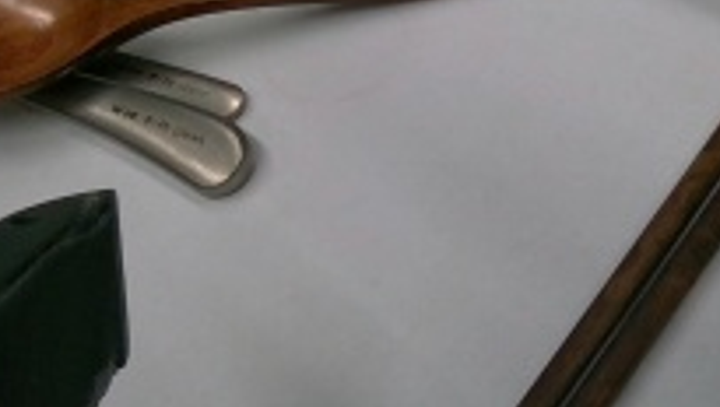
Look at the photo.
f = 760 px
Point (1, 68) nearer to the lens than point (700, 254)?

No.

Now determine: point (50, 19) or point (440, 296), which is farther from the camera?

That would be point (50, 19).

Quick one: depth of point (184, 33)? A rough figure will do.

Looks like 212 mm.

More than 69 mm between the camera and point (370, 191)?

Yes.

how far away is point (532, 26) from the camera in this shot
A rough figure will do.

Maybe 190 mm.

